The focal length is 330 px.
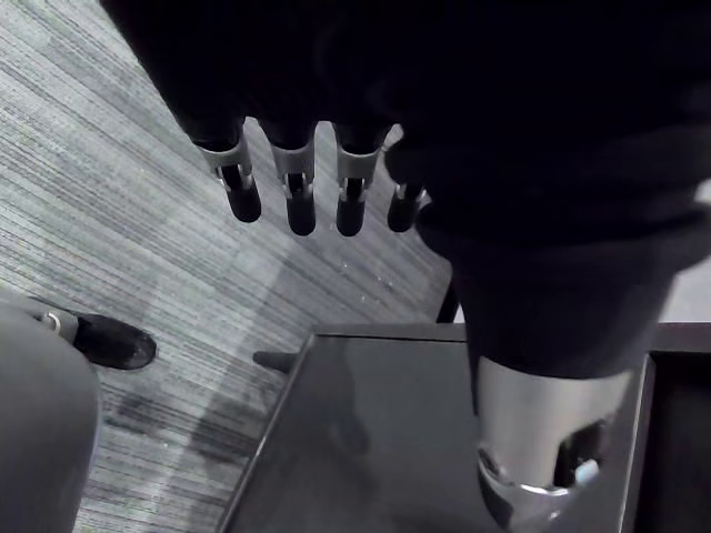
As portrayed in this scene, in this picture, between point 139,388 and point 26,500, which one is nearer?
point 26,500

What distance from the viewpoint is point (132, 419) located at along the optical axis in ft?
1.651

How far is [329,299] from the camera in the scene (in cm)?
69.5

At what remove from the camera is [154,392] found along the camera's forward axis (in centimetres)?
52.1

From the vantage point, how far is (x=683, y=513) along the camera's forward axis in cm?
12.4

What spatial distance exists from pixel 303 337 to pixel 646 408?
57.0 centimetres

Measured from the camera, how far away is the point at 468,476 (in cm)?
20.0

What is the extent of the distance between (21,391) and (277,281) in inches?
22.30

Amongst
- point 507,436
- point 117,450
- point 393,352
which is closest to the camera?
point 507,436

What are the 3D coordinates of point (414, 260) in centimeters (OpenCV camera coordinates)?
(12.4, -4.2, 83.8)

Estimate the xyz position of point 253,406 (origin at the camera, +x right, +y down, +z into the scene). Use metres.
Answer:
(-0.200, 0.233, 0.603)

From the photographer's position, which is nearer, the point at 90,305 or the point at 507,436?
the point at 507,436

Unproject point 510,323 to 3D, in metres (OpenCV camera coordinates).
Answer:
(0.024, 0.008, 0.056)

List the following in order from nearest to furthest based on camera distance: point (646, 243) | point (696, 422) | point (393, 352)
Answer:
1. point (646, 243)
2. point (696, 422)
3. point (393, 352)

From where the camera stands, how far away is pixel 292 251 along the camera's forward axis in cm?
65.6

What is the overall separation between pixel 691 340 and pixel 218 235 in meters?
0.603

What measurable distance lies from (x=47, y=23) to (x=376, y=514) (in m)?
0.771

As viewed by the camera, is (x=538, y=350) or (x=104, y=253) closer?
(x=538, y=350)

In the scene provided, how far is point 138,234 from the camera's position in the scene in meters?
0.529

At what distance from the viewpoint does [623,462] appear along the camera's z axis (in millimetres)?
148

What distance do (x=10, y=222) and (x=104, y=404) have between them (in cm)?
28.4

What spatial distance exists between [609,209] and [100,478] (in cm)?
66.8

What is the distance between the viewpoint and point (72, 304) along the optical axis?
482 millimetres
